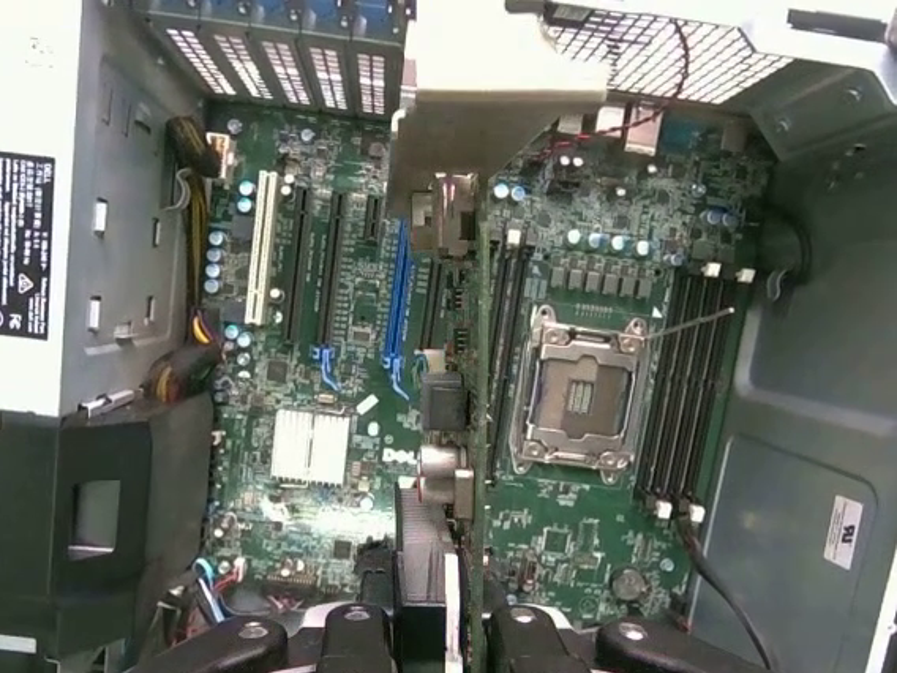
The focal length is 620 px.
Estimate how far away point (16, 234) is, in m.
0.221
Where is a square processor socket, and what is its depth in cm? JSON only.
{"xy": [575, 417], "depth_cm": 37.6}
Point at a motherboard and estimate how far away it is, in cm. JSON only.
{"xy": [618, 264], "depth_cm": 36.7}
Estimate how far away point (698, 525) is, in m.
0.389
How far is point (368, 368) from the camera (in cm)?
37.4
